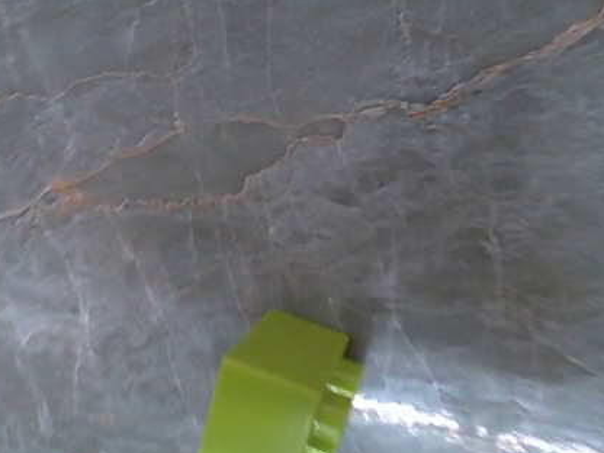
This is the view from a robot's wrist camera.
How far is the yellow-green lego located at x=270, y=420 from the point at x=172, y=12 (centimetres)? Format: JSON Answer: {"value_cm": 8.7}
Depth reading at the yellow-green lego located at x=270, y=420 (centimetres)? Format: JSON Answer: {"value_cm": 10.0}
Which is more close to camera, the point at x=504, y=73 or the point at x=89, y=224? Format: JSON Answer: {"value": "point at x=504, y=73"}
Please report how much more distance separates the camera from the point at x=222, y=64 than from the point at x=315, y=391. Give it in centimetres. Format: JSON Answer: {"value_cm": 2.6}
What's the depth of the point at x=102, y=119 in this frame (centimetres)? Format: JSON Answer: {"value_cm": 13.3}
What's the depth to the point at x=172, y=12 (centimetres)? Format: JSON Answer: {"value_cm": 12.5}
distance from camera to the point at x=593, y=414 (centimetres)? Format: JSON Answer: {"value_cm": 11.7}
